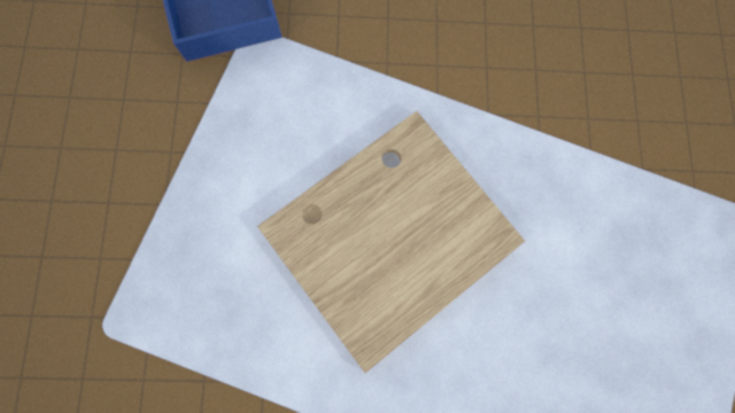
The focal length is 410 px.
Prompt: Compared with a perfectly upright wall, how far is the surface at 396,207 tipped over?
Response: about 90°

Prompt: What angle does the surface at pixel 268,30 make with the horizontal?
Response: about 90°

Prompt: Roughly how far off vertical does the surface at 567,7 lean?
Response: about 90°

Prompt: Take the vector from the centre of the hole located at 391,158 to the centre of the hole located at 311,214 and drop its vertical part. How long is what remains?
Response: about 8 cm

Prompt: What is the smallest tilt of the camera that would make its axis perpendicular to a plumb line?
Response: about 79°

